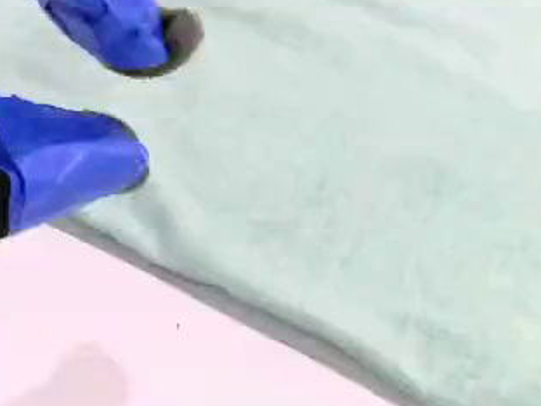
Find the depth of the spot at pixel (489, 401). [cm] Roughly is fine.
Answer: 20 cm.
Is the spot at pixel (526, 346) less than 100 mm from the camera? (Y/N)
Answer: N.
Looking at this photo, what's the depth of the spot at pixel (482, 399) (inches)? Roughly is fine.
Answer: 8 in.
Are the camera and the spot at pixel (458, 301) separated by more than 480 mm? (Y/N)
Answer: N.
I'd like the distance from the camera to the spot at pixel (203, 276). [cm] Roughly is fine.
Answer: 23 cm.
